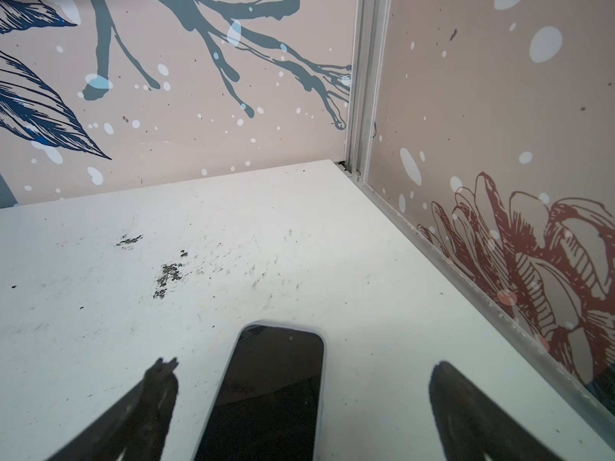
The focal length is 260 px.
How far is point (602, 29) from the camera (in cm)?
17.6
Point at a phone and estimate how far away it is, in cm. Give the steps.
Pixel: (266, 408)
Endpoints: (217, 391), (320, 401)
Size in pixels = √((320 - 217)² + (401 - 391)²) = 103 px
True size ≈ 7.3 cm
Distance = focal length × true size / size in pixels = 260 × 7.3 / 103 = 18.4 cm
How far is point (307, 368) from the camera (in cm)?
19.5
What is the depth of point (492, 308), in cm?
28.5
